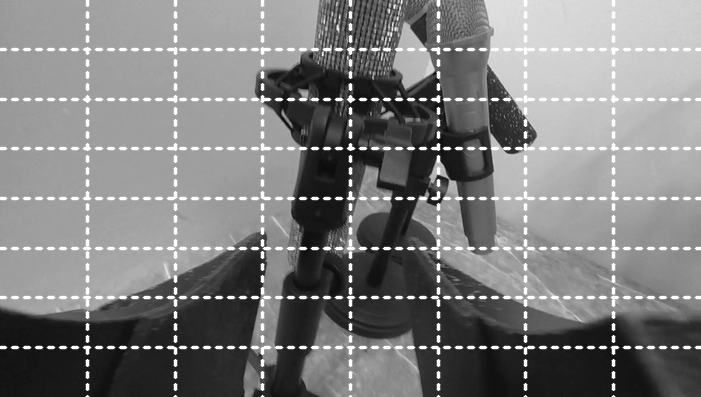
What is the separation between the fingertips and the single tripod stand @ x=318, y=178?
About 1.6 inches.

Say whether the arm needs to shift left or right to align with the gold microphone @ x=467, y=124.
Right.

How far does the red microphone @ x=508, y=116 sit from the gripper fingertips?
About 12.5 inches.

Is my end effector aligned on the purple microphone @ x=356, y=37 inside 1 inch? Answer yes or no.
No.

